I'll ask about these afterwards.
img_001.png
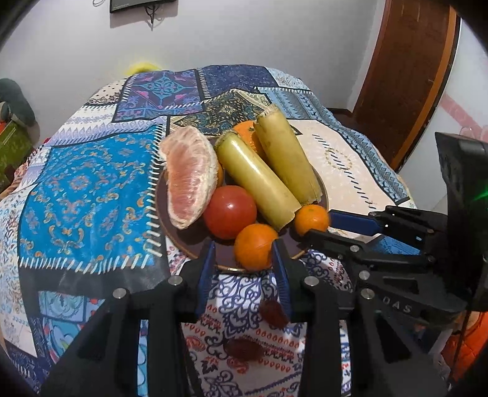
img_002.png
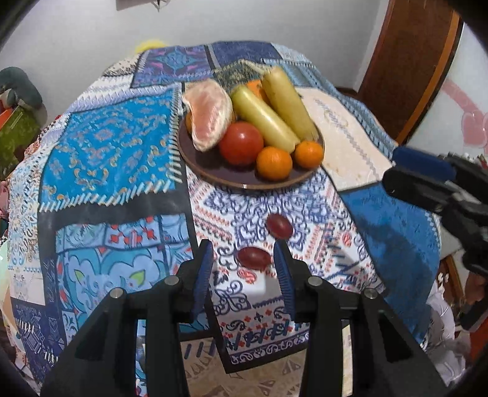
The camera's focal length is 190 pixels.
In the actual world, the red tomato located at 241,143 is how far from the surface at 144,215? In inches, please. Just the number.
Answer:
4.8
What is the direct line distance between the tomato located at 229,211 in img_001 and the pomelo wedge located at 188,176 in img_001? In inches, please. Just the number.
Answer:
1.8
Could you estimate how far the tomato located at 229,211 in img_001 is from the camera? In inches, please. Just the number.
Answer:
6.2
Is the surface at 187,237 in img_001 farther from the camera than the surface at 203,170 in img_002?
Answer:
No
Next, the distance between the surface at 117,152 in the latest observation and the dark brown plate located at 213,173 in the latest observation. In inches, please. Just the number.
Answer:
5.6
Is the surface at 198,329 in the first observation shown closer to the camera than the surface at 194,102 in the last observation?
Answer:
Yes
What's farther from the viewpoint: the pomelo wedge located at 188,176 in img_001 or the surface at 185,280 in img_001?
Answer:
pomelo wedge located at 188,176 in img_001
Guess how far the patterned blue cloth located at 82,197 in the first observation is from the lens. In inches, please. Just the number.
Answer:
7.0
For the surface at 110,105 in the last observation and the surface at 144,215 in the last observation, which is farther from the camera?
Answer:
surface at 110,105 in the last observation
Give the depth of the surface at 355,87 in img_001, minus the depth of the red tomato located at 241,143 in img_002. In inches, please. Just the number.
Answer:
56.4
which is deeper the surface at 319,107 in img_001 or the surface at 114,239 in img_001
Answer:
surface at 319,107 in img_001
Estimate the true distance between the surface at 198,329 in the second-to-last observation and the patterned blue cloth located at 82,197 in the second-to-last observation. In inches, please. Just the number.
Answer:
8.1
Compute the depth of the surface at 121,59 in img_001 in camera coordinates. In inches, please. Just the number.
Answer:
29.0
